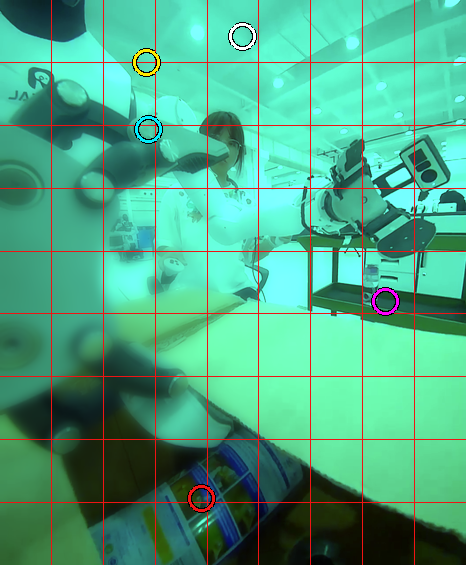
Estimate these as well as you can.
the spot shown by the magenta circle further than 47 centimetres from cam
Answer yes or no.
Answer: Yes.
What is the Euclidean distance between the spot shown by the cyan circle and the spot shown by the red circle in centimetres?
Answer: 20 centimetres.
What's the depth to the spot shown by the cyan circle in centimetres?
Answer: 8 centimetres.
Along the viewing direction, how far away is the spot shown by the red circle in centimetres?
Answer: 12 centimetres.
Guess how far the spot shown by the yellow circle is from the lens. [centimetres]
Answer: 384 centimetres.
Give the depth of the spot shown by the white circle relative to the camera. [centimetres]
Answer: 360 centimetres.
